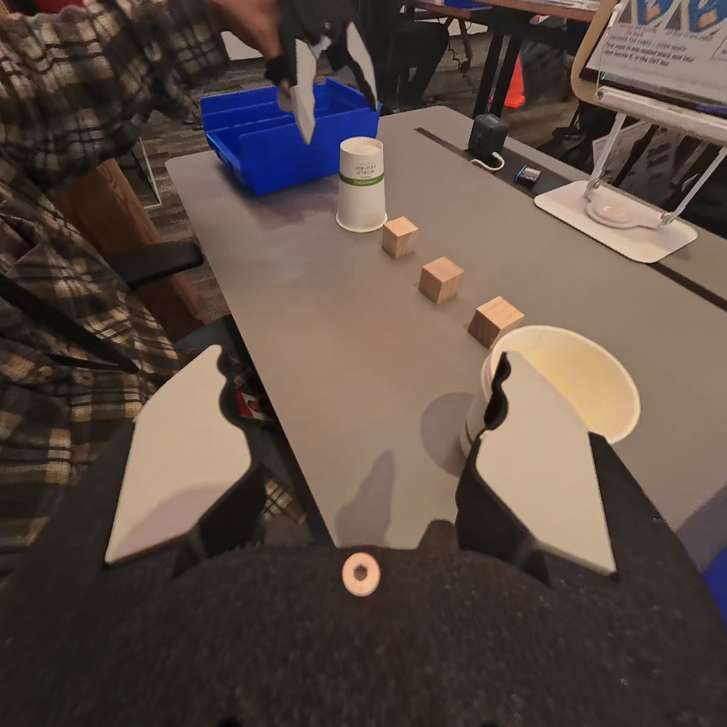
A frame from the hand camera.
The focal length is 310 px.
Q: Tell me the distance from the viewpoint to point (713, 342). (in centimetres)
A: 37.8 centimetres
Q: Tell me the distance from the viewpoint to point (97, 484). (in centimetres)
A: 6.6 centimetres
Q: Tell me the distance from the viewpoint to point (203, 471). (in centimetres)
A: 6.9 centimetres
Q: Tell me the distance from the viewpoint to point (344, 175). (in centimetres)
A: 45.6 centimetres
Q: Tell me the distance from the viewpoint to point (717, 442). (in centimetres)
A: 30.4 centimetres
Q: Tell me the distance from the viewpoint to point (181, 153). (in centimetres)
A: 242.6 centimetres
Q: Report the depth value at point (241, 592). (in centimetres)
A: 4.7 centimetres
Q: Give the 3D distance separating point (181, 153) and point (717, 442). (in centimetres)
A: 328.7 centimetres
